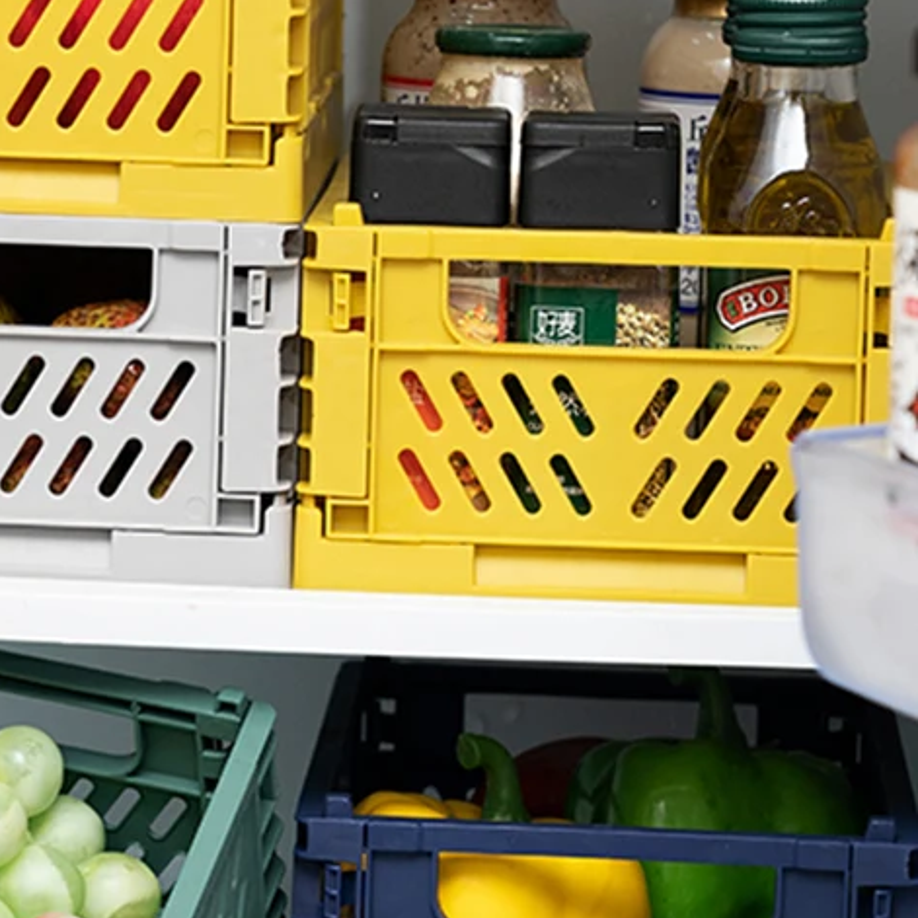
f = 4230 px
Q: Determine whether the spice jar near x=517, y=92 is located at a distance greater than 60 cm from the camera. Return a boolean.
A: True
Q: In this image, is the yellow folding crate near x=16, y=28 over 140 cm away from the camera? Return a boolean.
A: False
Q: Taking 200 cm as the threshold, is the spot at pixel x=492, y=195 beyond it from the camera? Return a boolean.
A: False
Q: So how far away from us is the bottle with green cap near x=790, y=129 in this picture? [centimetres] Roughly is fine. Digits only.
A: 114
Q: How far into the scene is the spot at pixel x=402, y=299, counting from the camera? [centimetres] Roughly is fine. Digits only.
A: 114
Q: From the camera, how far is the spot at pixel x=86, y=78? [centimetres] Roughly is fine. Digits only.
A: 114
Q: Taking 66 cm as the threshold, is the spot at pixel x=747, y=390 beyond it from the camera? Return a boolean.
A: True
